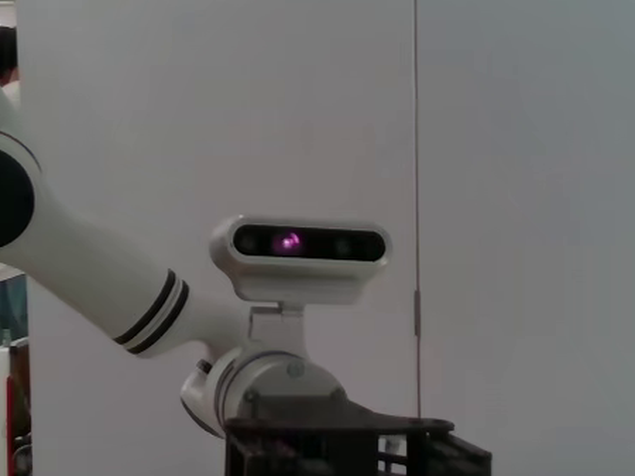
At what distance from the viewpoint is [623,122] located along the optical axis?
0.77 metres

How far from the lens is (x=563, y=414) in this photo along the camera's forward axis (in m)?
0.79

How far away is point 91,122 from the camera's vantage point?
777 millimetres

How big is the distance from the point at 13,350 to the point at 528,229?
1298 mm

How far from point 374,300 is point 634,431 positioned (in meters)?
0.26

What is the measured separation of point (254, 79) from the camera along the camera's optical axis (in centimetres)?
77.0

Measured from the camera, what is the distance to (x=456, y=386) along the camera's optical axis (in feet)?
2.57

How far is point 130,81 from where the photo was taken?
2.537 feet

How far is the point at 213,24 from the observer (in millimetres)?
768

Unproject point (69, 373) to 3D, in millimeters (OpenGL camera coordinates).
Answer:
(-230, -126, -791)

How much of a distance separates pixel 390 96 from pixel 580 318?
0.860 feet

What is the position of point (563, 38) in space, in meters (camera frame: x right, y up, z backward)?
(0.217, 0.176, -0.765)

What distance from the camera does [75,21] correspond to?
772 mm

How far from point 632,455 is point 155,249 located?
46.9 centimetres

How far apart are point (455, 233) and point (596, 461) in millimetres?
241

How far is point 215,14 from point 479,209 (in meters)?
0.30

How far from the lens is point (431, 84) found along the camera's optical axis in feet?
2.52

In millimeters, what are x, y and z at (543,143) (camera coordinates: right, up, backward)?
(202, 84, -770)
